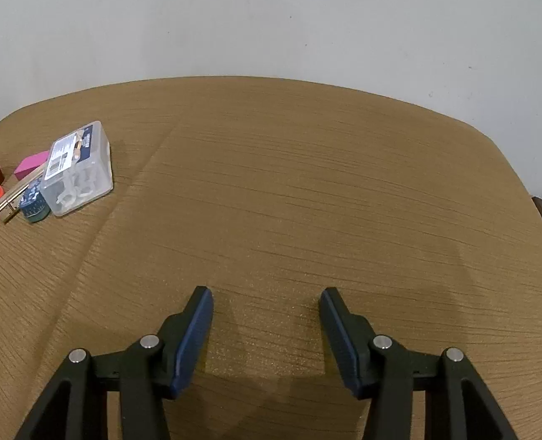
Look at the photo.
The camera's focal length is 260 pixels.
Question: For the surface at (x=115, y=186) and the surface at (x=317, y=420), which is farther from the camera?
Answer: surface at (x=115, y=186)

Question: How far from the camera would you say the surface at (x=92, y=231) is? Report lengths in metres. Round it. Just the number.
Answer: 0.16

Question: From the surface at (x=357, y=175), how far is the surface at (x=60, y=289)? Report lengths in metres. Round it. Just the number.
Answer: 0.24

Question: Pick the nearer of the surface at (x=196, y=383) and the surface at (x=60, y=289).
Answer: surface at (x=196, y=383)

